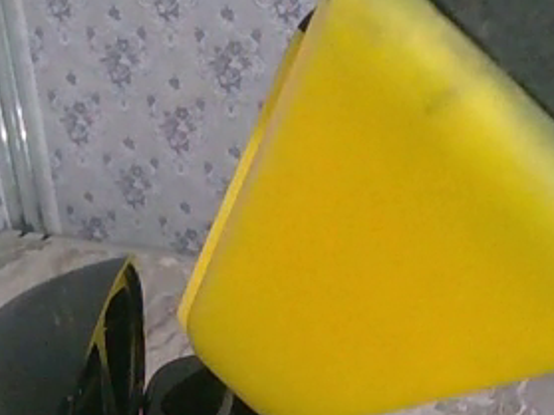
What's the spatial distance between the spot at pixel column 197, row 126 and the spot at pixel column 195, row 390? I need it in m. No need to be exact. 0.69
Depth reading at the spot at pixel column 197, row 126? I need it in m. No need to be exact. 0.76
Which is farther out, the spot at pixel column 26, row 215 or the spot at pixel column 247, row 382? spot at pixel column 26, row 215
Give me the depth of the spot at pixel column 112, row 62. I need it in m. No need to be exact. 0.77
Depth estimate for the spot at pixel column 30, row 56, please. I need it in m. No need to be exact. 0.79
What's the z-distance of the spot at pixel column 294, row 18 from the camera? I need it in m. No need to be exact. 0.69
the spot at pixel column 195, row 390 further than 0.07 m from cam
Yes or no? yes
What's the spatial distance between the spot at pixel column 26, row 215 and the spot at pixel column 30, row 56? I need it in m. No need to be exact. 0.18
